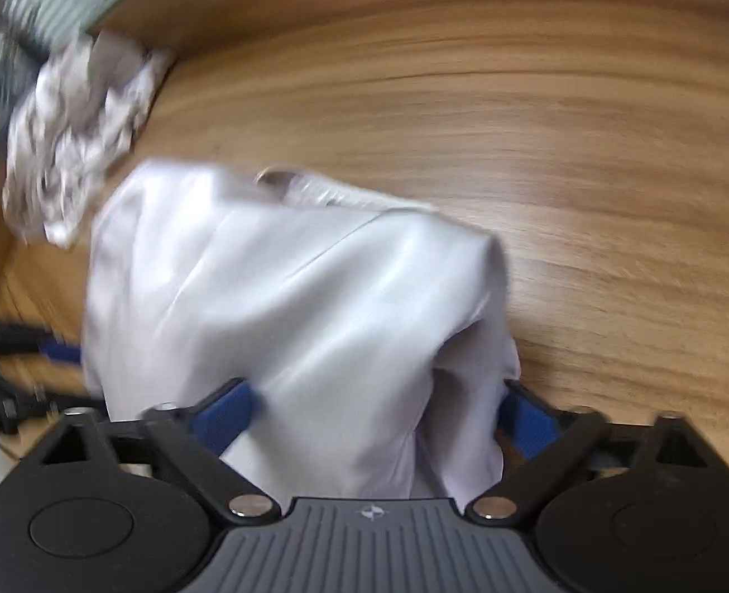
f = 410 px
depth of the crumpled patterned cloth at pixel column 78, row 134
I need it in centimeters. 46.9
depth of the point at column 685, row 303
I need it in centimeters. 13.5
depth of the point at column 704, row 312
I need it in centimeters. 12.9
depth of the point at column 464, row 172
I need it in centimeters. 20.1
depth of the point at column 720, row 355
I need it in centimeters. 12.1
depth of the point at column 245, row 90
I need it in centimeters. 33.4
